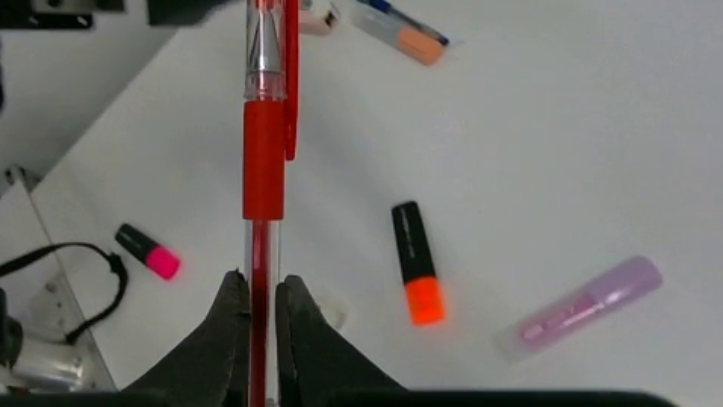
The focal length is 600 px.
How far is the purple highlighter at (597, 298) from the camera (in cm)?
40.3
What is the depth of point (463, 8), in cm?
57.1
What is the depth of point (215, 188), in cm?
64.3
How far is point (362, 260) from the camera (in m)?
0.52
